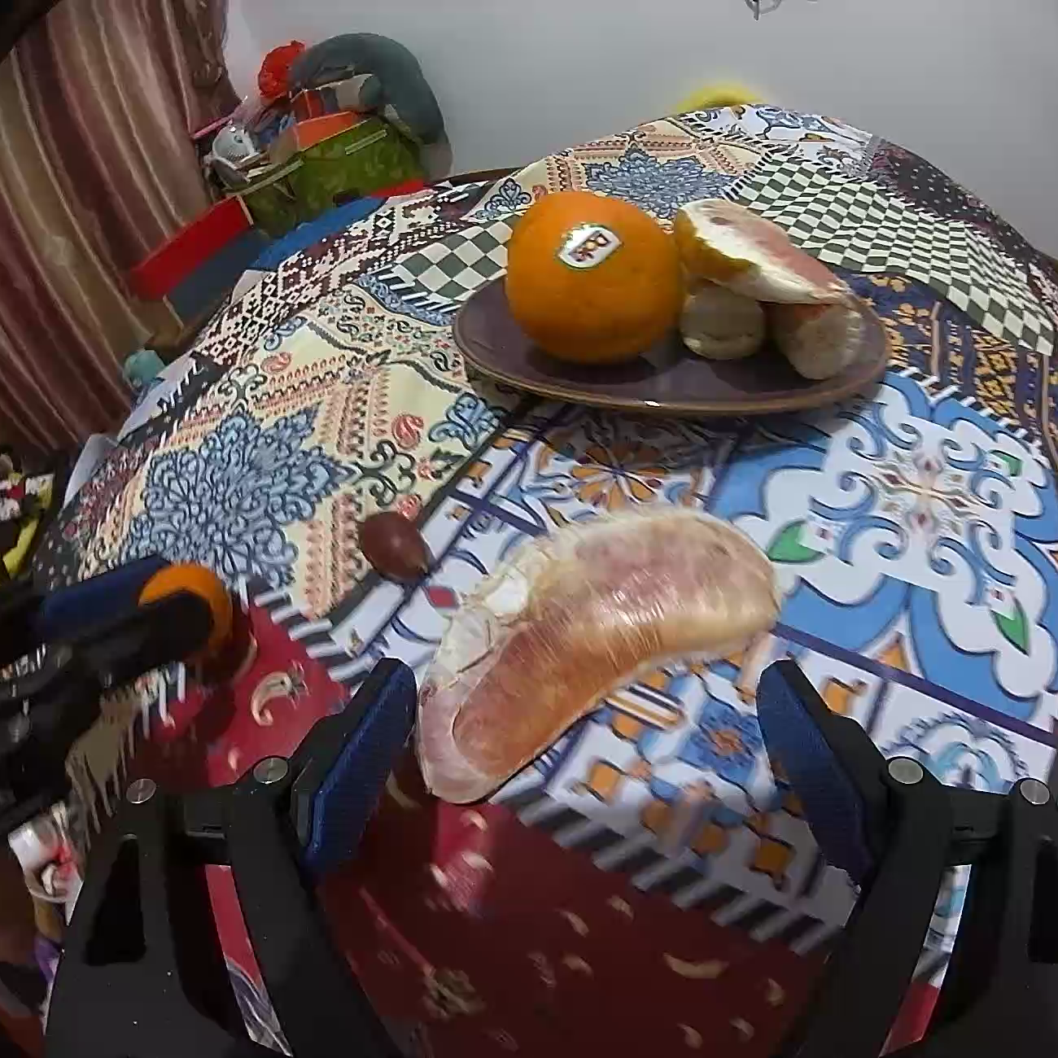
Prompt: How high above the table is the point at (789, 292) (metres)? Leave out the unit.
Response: 0.047

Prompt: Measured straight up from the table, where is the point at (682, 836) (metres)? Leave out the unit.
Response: 0.000

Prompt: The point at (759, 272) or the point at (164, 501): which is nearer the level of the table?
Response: point at (164, 501)

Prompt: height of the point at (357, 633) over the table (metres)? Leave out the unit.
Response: 0.000

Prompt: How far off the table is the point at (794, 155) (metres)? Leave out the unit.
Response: 0.027

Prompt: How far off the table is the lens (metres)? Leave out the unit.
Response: 0.120

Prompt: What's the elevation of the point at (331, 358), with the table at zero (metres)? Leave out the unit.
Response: 0.015

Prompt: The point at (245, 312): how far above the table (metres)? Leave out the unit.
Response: 0.020

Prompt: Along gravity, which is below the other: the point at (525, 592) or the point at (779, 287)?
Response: point at (525, 592)

